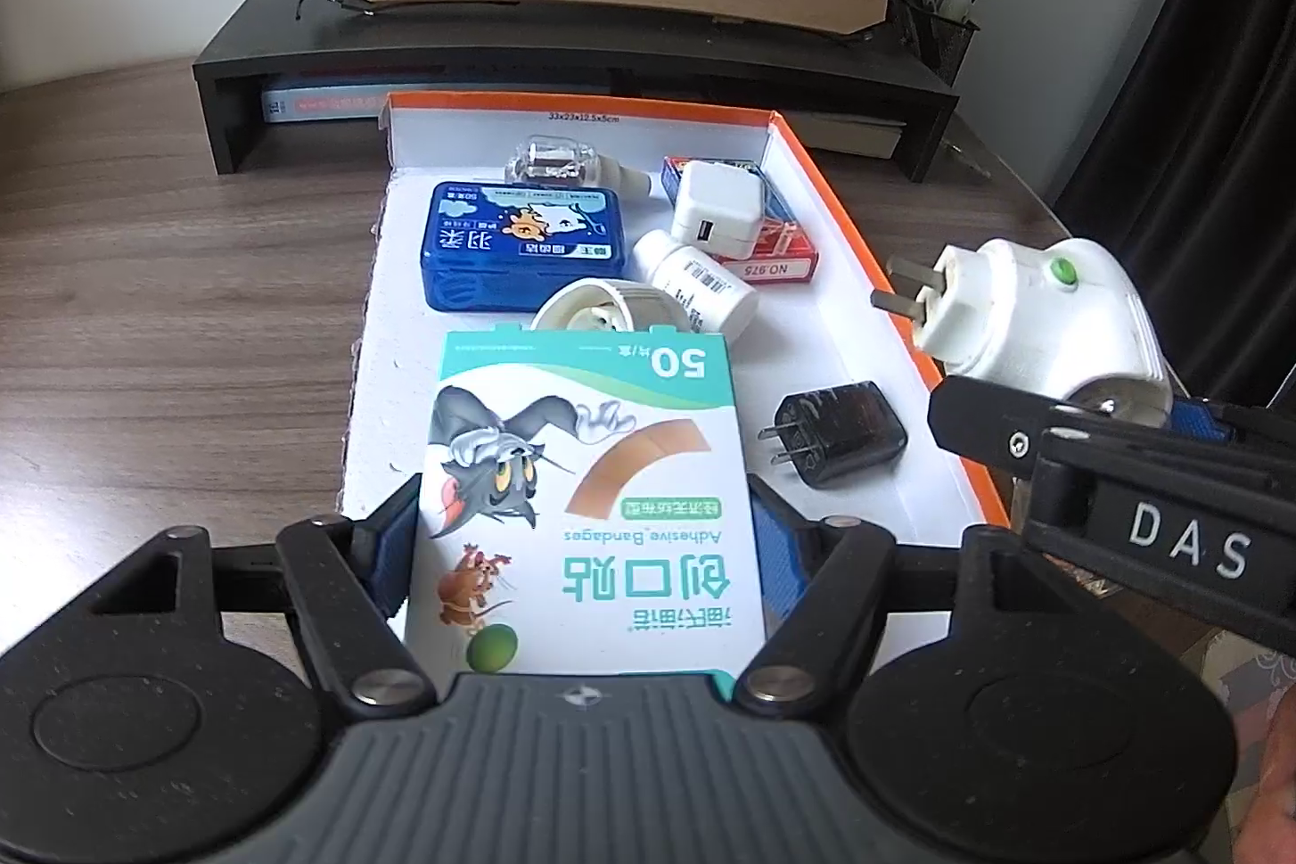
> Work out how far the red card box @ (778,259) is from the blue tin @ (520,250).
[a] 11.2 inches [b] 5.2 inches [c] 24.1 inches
[b]
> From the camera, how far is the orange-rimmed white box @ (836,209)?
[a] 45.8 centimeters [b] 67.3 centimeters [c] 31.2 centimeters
[c]
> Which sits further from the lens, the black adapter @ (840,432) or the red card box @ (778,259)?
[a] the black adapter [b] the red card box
[b]
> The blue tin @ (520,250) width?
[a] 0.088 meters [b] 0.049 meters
[a]
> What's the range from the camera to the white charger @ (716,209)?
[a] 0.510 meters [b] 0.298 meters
[b]
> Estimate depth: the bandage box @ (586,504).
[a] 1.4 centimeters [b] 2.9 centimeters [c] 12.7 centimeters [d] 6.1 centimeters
[c]
